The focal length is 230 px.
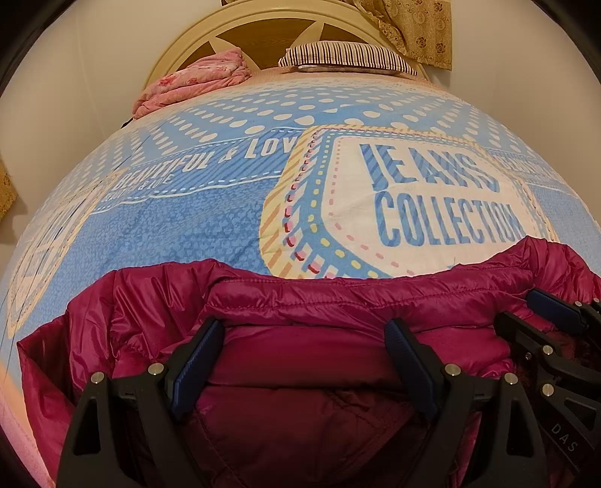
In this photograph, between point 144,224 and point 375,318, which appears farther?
point 144,224

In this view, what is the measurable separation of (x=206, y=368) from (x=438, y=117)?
0.524 meters

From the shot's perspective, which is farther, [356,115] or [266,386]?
[356,115]

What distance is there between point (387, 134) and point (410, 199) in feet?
0.492

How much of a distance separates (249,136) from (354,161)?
15.8 cm

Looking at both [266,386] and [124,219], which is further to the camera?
[124,219]

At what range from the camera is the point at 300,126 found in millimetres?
287

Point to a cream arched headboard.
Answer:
(180, 49)

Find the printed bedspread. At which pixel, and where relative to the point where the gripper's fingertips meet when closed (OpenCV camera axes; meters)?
(210, 229), offset (-0.069, -0.057, 0.034)

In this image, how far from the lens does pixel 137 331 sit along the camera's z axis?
3.69 inches

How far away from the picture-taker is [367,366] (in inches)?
3.47

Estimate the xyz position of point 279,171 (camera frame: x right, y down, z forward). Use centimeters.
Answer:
(-2.2, -8.3, 20.9)

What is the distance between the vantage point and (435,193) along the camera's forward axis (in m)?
0.178

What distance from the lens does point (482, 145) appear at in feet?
0.876

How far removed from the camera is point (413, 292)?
105mm

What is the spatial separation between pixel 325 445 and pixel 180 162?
322 mm

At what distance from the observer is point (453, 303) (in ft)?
0.324

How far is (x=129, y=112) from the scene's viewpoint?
108.9cm

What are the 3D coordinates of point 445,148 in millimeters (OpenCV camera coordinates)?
(195, -149, 244)
